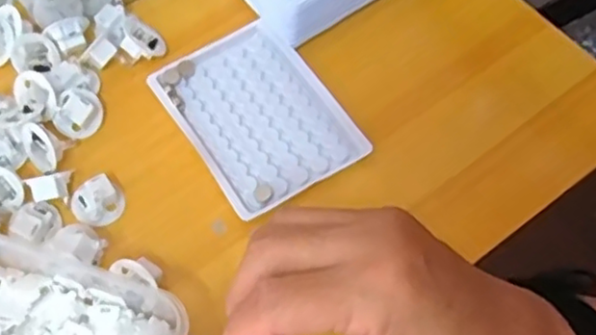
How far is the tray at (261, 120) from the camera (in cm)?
42.7
